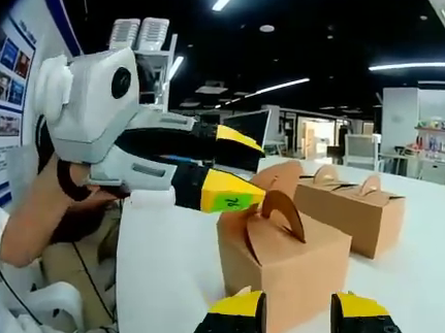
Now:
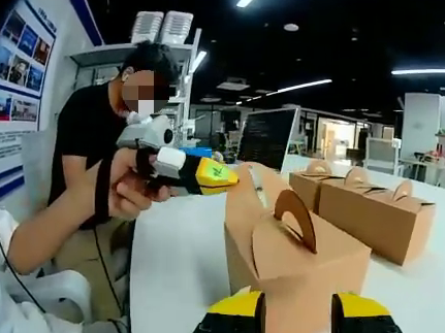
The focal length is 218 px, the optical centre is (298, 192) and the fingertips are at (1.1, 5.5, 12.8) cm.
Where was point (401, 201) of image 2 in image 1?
[369, 196]
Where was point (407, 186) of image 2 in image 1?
[374, 180]
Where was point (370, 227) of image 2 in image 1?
[340, 222]
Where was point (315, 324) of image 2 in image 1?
[301, 313]
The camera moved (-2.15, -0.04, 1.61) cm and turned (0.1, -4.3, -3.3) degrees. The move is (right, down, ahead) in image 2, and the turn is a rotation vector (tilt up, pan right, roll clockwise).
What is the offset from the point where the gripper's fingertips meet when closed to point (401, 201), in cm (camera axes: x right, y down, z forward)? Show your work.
Same point in image 1: (369, 196)
Lens distortion: too large to triangulate
Depth by eye ~ 30.5 cm
Right of the camera ~ 15.7 cm
Down from the camera ~ 1.4 cm
Offset = (right, down, depth) - fingertips = (15.7, 1.4, 30.5) - (1.1, 5.5, 12.8) = (14.6, -4.1, 17.7) cm
Between the fingers? no
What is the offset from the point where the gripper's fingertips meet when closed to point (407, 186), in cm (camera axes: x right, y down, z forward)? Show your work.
Same point in image 1: (374, 180)
Lens distortion: too large to triangulate
Depth by eye ~ 32.2 cm
Right of the camera ~ 17.7 cm
Down from the camera ~ -1.0 cm
Offset = (right, down, depth) - fingertips = (17.7, -1.0, 32.2) - (1.1, 5.5, 12.8) = (16.6, -6.5, 19.4) cm
Between the fingers? no
